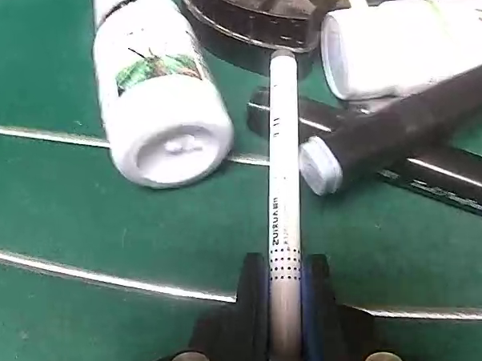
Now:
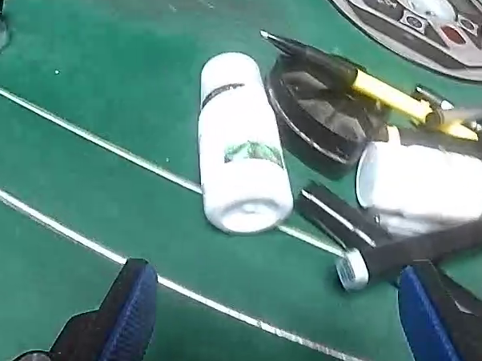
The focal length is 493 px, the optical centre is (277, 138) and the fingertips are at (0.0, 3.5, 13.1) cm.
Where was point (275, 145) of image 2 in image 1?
[185, 53]
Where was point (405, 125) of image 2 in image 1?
out of view
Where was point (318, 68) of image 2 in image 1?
out of view
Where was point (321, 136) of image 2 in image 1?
[258, 27]
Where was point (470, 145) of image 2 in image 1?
out of view
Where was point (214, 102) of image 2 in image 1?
[104, 30]
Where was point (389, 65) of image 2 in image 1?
out of view
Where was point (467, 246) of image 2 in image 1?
out of view
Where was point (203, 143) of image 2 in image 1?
[102, 84]
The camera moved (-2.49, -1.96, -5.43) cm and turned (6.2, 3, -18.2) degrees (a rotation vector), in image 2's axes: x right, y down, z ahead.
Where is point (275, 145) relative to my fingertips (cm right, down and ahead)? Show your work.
Same point in image 1: (185, 53)
Lens distortion: small
Corrected for the turn = (185, 53) rotated by (-6.2, -3, 18.2) degrees = (183, 77)
Parallax in x = 183 - 275 = -92 px
Pixels from centre = 183 - 277 = -94 px
Depth = (focal length * move right - pixels from centre * move ahead) / parallax = (493 * (-2.49) - (-94) * (-5.43)) / (-92) = (-1227.57 - 510.42) / (-92) = -1737.99 / (-92) = 18.9 cm
Right of the camera = (x - centre x) * depth / focal length = (275 - 277) * 18.9 / 493 = -0.1 cm
Down from the camera = (y - centre y) * depth / focal length = (145 - 138) * 18.9 / 493 = 0.3 cm
Offset = (right, down, depth) - fingertips = (-0.1, 0.3, 18.9) - (0.0, 3.5, 13.1) = (-0.1, -3.2, 5.8) cm
Between the fingers? no
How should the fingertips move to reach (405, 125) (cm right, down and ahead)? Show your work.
Same point in image 1: out of view, so can't triangulate
Depth by eye ≈ 24.1 cm
Right of the camera ≈ 6.4 cm
Down from the camera ≈ -0.7 cm
Offset = (right, down, depth) - fingertips = (6.4, -0.7, 24.1) - (0.0, 3.5, 13.1) = (6.4, -4.2, 11.0) cm
Between the fingers? no
